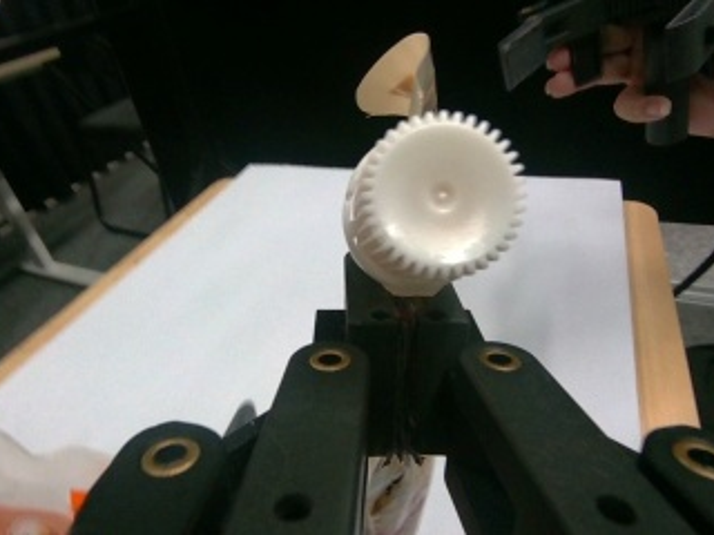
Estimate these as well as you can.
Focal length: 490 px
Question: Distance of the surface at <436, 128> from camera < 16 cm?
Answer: yep

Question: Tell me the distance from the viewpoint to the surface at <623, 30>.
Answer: around 30.3 cm

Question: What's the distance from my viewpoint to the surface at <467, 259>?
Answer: around 7.4 cm

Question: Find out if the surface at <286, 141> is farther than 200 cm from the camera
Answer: nope

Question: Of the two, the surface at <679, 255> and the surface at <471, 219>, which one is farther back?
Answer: the surface at <679, 255>

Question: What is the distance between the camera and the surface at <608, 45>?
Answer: around 31.0 cm

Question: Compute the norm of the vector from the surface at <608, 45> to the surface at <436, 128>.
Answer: around 30.4 cm

